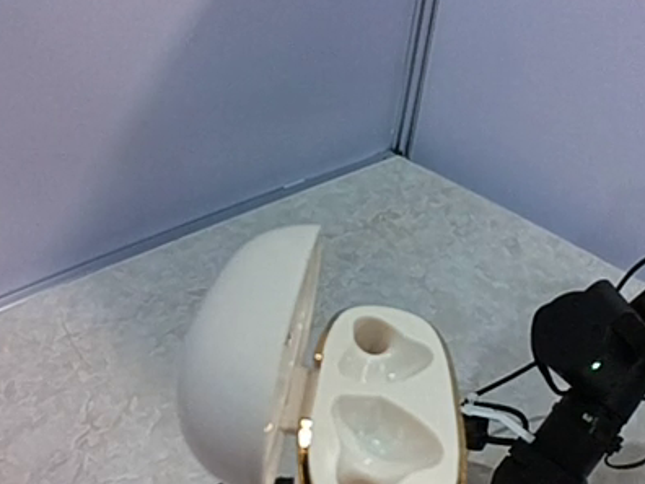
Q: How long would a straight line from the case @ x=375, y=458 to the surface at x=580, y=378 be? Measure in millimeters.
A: approx 313 millimetres
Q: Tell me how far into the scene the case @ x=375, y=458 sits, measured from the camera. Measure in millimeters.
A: That's 71 millimetres.
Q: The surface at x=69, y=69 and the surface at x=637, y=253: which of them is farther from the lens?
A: The surface at x=637, y=253 lies farther out.
